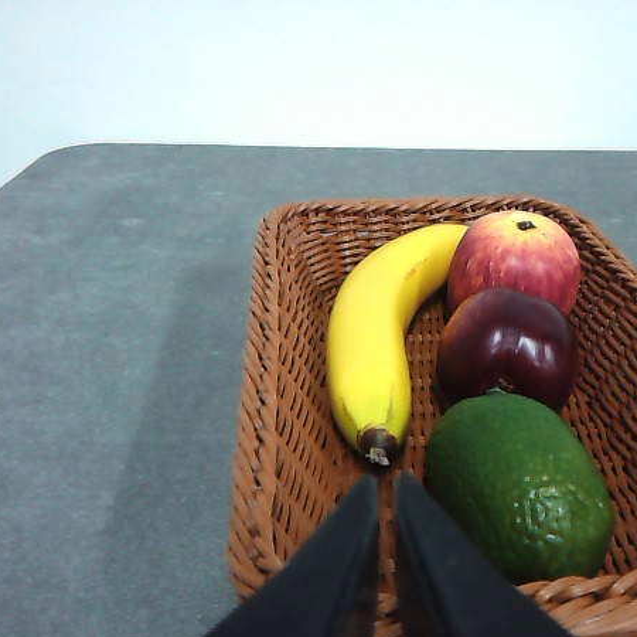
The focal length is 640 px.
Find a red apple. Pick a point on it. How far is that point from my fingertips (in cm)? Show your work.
Where the fingertips would meet: at (392, 493), depth ≈ 12.3 cm
Red apple: at (515, 249), depth ≈ 32.0 cm
Forward = object depth − fingertip depth = 32.0 − 12.3 = 19.7 cm
Right of the fingertips ≈ 6.3 cm
Down from the fingertips ≈ -7.4 cm
Distance = √(forward² + right² + down²) = √(19.7² + 6.3² + (-7.4)²) = 22.0 cm
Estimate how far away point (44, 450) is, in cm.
29.0
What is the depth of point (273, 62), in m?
0.638
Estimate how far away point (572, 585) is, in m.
0.175
